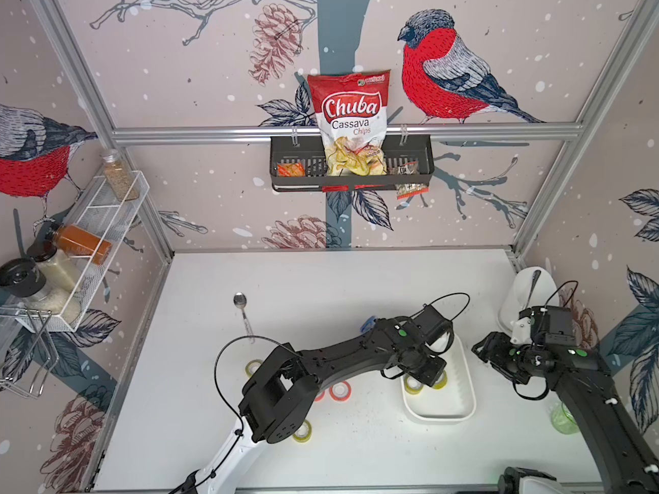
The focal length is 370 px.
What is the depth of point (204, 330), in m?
1.030
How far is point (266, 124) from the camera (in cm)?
95.9
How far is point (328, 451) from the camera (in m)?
0.832
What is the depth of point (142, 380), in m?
0.962
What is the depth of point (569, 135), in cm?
94.2
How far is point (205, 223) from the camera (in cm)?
119.5
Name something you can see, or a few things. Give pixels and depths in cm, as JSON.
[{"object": "Hello Kitty metal spoon", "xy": [240, 298], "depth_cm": 109.2}, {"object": "Chuba cassava chips bag", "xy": [351, 107], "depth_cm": 81.8}, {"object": "white wire spice rack", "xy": [88, 239], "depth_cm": 74.2}, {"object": "red tape roll", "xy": [342, 391], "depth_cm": 91.0}, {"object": "glass grain spice jar", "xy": [124, 184], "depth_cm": 86.7}, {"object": "orange spice bottle", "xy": [77, 241], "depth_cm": 72.8}]
